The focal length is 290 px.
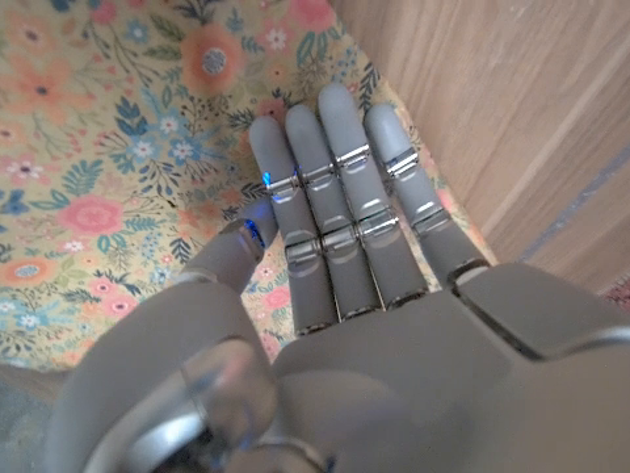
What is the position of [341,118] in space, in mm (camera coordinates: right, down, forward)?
(10, -41, 113)

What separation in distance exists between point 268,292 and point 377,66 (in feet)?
0.46

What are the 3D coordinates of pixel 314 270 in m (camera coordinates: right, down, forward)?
(0.000, 0.012, 0.112)

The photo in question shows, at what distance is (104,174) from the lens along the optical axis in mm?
128

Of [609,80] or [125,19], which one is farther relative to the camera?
[609,80]

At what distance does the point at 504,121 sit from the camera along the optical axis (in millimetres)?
164

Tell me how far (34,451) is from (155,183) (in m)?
0.71

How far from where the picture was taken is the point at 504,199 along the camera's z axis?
0.709ft

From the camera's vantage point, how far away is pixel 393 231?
0.11 meters

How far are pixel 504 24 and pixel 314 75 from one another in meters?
0.09

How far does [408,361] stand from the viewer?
6.0 centimetres

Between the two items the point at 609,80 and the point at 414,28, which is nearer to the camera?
the point at 414,28

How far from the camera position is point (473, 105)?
15.3 cm

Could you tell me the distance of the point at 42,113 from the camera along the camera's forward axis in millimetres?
109

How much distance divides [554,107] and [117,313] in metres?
0.28

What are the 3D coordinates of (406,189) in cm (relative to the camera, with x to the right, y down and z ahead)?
(3.7, -1.7, 11.7)

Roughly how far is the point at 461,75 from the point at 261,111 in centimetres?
9.5

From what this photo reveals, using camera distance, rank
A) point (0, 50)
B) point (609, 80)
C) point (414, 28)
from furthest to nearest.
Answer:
point (609, 80) → point (414, 28) → point (0, 50)

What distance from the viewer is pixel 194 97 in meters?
0.12

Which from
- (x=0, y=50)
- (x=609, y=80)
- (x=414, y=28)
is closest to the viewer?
(x=0, y=50)

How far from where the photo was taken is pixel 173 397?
0.05m

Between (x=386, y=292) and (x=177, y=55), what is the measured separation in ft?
0.35

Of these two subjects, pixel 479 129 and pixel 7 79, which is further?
pixel 479 129
